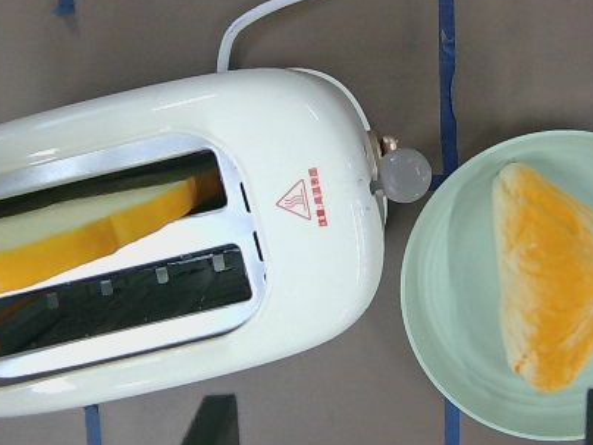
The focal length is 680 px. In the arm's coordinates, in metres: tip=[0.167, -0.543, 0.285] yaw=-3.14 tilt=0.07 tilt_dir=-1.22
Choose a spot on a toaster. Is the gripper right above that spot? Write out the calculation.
Toaster: at (269, 270)
Where the gripper would land: (388, 235)
Error right in the image: about -0.053 m
Error up in the image: about 0.009 m (measured parallel to the ground, though from here the point appears below the landing spot)
Image right, in the arm's axes = (cos(yaw), sin(yaw)) = (cos(-3.14), sin(-3.14)) = (-1.000, -0.002)
Image up, in the arm's axes = (-sin(yaw), cos(yaw)) = (0.002, -1.000)
Move = error right * image right + error up * image up = -0.053 * (-1.000, -0.002) + 0.009 * (0.002, -1.000) = (0.053, -0.009) m
New position = tip + move = (0.167, -0.543) + (0.053, -0.009) = (0.220, -0.552) m
Length of the move = sqrt(0.053^2 + (-0.009)^2) = 0.054 m
Lined up (within 0.02 m)? 0.054 >= 0.02, so no
